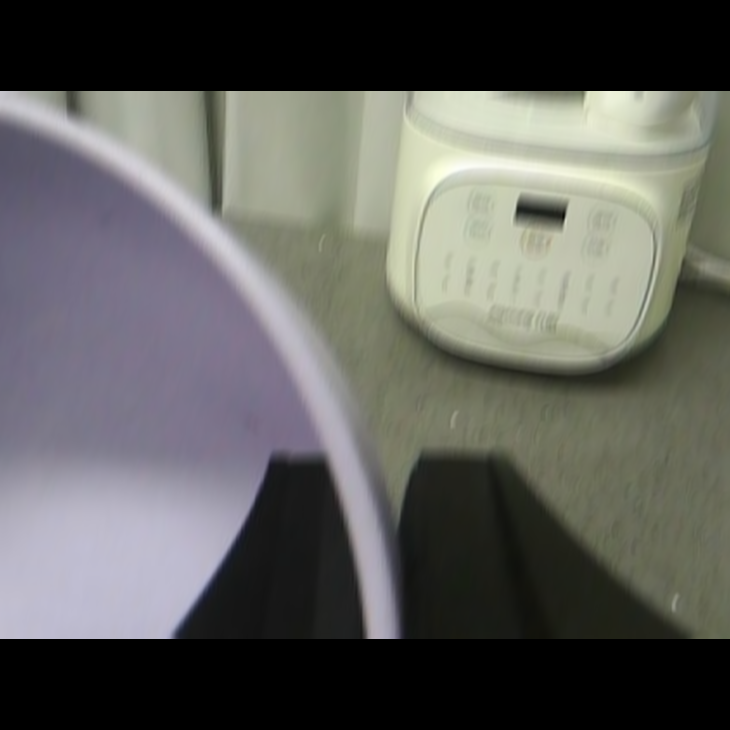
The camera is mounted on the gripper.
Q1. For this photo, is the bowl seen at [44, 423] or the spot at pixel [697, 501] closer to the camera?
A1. the bowl seen at [44, 423]

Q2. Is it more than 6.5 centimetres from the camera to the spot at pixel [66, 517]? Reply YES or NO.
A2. YES

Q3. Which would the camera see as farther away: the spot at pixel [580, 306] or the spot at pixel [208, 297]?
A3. the spot at pixel [580, 306]

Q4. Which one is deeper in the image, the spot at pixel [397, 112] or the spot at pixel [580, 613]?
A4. the spot at pixel [397, 112]

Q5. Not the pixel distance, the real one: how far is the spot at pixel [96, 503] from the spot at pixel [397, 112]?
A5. 56.8 centimetres

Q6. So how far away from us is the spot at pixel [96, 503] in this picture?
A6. 16.0 centimetres

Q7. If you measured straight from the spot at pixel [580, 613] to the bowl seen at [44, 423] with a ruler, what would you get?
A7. 11.2 centimetres

